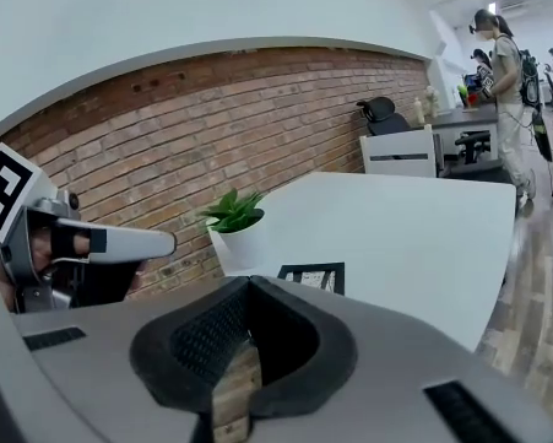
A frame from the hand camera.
Q: nearer the camera? the surface at x=343, y=259 or the surface at x=106, y=211
A: I'd say the surface at x=343, y=259.
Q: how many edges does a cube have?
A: 12
Q: Distance to the surface at x=195, y=80 exceeds distance to the surface at x=330, y=236 by how much in inches?
A: 6.7 inches more distance.
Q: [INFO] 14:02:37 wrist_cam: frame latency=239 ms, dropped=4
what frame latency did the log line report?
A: 239 ms
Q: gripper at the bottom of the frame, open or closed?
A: I can't tell for sure from this view.
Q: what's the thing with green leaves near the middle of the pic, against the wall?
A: a potted plant in a white pot
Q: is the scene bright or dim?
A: bright, evenly lit
Q: Please report how much more distance separates the camera from the surface at x=319, y=77 than from the dark strip @ x=314, y=277. Give it in inches.
A: Looks like 22.1 inches.
